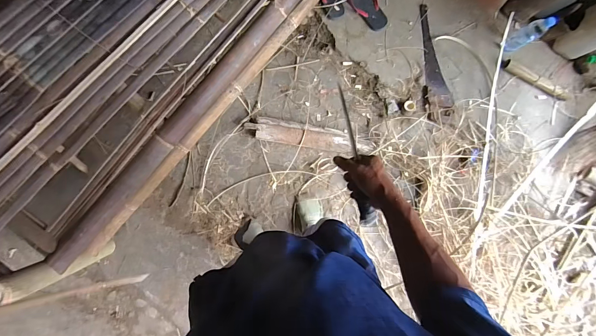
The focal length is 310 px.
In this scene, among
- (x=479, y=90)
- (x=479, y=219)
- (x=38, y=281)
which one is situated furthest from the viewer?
(x=479, y=90)

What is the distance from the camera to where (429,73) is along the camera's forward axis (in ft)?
4.160

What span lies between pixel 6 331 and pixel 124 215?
0.691 meters

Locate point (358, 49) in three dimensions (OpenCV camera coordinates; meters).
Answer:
(0.249, -0.487, 1.263)

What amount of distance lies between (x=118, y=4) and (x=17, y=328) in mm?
1260

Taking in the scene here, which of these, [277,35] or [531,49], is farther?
[531,49]

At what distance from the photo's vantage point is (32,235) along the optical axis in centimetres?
96.2

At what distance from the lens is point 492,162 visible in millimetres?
1236

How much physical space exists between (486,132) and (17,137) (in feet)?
5.068

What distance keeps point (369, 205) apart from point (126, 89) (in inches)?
30.11

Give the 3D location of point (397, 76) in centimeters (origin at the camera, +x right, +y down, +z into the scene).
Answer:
(41.8, -38.5, 128.2)

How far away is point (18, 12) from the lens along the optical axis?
2.794ft

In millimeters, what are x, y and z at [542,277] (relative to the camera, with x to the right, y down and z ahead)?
(871, 389, 1071)

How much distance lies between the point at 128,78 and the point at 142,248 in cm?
69.1

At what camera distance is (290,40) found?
4.239ft

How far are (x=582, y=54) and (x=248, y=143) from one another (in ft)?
4.611

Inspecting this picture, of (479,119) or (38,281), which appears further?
(479,119)

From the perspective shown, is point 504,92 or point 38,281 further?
point 504,92

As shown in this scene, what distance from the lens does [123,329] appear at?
123.9 centimetres

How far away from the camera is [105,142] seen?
1224 millimetres

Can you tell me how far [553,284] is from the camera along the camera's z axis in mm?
1092

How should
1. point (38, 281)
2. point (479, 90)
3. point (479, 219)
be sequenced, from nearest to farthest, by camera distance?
point (38, 281)
point (479, 219)
point (479, 90)

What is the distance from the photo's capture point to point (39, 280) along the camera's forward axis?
91.5 centimetres
